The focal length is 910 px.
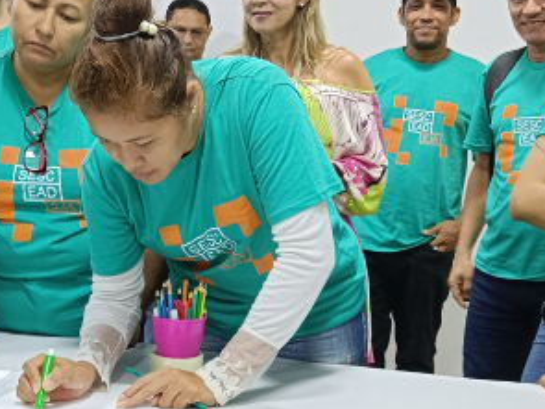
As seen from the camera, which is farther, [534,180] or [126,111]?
[534,180]

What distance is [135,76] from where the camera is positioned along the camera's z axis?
4.31ft

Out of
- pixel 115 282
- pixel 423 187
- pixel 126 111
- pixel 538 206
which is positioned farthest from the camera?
pixel 423 187

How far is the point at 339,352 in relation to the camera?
1.71 meters

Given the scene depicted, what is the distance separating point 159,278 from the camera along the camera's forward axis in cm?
178

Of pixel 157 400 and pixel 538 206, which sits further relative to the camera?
pixel 538 206

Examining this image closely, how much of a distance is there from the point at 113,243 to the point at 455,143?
2.07 meters

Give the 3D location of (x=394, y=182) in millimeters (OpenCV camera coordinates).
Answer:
(425, -77, 3312)

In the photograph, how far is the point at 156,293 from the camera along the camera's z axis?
5.77ft

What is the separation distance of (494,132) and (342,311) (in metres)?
1.05

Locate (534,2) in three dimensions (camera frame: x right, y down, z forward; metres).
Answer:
(0.71, -0.55, 2.62)

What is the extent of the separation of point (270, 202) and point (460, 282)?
1.45 meters

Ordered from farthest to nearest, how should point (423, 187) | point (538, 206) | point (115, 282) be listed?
point (423, 187) → point (538, 206) → point (115, 282)

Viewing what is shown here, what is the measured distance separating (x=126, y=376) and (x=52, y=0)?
29.7 inches

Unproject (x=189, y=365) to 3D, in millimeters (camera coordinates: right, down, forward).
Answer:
(-136, 261, 1468)

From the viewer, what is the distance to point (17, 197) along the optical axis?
70.0 inches

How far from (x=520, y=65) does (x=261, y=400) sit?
1531mm

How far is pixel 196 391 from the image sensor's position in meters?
1.35

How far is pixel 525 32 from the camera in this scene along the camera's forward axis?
2614 millimetres

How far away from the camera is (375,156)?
7.18 feet

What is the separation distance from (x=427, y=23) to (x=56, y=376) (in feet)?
7.82

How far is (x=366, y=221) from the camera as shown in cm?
323

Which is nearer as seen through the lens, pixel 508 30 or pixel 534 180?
pixel 534 180
